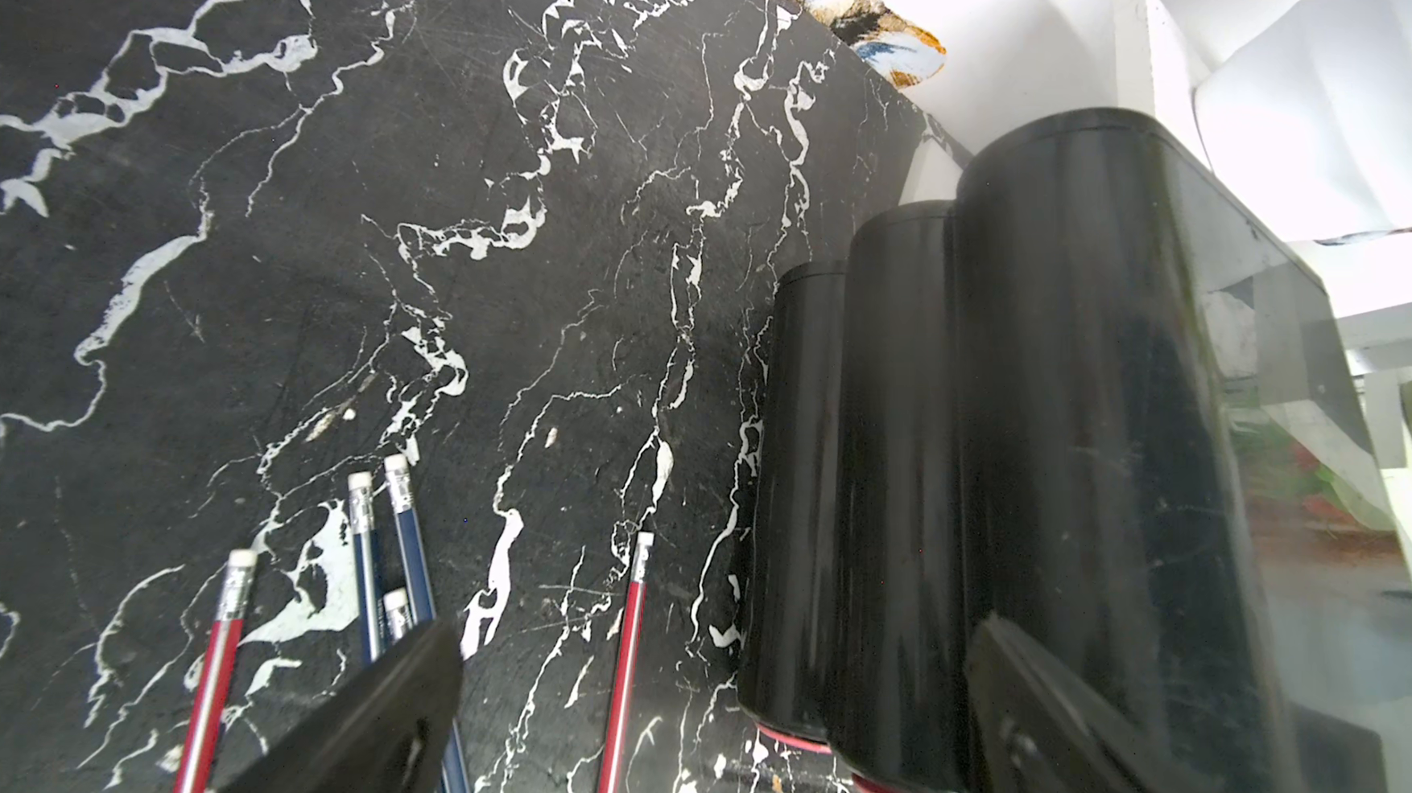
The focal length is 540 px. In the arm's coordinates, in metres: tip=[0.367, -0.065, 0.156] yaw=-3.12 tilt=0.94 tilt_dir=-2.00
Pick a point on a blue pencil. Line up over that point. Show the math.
Blue pencil: pixel (426, 594)
Spot straight below the gripper: (529, 595)
Gap right in the image ≈ -0.037 m
Gap up in the image ≈ 0.002 m
Image right, in the arm's axes = (cos(yaw), sin(yaw)) = (cos(-3.12), sin(-3.12)) = (-1.000, -0.022)
Image up, in the arm's axes = (-sin(yaw), cos(yaw)) = (0.022, -1.000)
Move = gap right · image right + gap up · image up = -0.037 · (-1.000, -0.022) + 0.002 · (0.022, -1.000) = (0.037, -0.001) m
Goal = tip + move = (0.367, -0.065) + (0.037, -0.001) = (0.404, -0.066) m
Distance to move = √(0.037² + (-0.001)²) = 0.037 m
Lined up already (within 0.02 m)? 0.037 ≥ 0.02, so no
